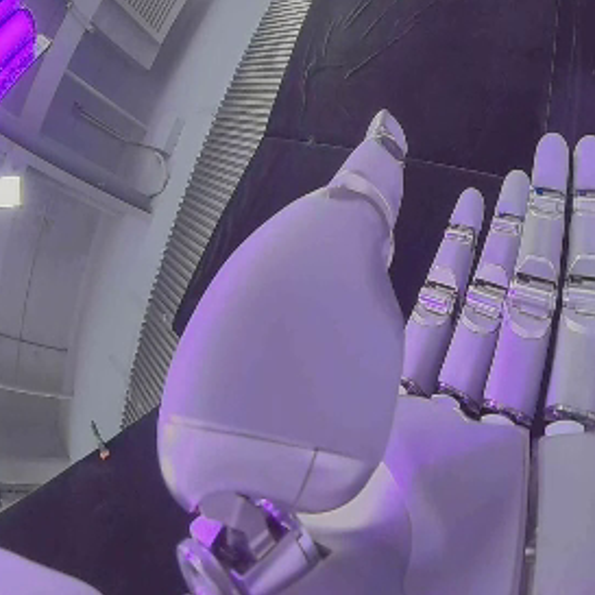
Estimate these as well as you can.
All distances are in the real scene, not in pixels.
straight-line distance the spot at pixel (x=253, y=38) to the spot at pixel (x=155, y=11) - 2.8 feet
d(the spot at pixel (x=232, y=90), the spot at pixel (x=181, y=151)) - 1.3 feet
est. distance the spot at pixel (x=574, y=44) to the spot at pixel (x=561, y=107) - 0.7 feet
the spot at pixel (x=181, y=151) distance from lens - 5.0 feet
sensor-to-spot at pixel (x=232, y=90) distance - 4.4 feet
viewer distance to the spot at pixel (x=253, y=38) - 4.4 feet
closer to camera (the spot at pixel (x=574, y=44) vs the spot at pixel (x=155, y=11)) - the spot at pixel (x=574, y=44)
